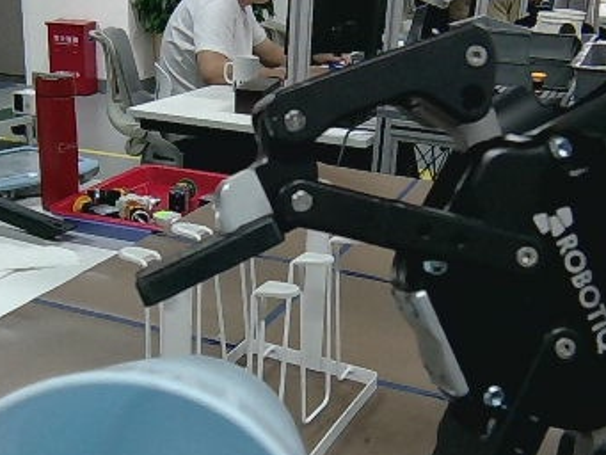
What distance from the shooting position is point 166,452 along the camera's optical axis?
0.684 feet

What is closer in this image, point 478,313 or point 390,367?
point 478,313

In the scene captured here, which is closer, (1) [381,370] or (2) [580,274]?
(2) [580,274]

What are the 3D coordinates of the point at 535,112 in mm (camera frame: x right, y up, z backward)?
(59, 29, -215)

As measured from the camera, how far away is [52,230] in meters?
1.225

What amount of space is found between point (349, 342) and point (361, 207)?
0.620 m

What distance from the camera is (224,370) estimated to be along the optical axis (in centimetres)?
19.2

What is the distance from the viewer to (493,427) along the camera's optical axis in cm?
20.9

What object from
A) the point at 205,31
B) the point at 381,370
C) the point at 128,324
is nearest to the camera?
the point at 381,370

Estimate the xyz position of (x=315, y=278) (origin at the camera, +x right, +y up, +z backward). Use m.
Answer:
(0.010, -0.042, -0.682)

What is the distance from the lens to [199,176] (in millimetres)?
1500

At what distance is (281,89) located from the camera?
0.197 metres

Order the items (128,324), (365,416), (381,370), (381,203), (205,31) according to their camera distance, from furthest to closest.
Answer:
(205,31), (128,324), (381,370), (365,416), (381,203)

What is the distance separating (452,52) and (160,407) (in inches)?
4.51

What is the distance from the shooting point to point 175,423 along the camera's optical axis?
0.208 m

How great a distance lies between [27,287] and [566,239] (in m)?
0.960

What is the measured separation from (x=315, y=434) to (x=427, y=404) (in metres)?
0.114

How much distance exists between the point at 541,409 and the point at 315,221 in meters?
0.075

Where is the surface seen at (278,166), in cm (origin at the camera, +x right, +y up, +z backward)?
(-0.6, 1.5, -19.8)

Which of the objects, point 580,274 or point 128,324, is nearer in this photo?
point 580,274

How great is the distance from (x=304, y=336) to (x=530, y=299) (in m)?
0.514

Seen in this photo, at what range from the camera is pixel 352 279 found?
0.964 m

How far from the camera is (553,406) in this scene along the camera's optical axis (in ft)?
0.690
